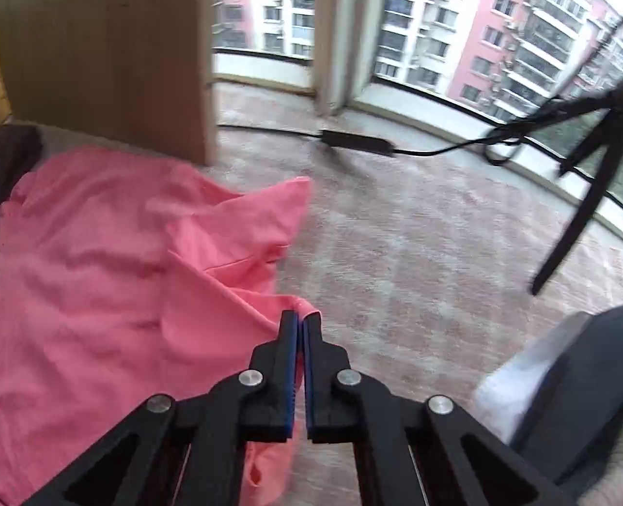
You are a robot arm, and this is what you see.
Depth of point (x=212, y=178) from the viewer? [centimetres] about 22.0 cm
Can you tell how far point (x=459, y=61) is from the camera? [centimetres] about 23.1 cm
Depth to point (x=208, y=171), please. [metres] about 0.225 m
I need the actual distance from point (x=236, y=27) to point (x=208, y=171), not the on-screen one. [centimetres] about 22.5 cm
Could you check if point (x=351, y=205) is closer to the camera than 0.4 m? yes
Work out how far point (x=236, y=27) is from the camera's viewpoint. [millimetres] about 287 mm
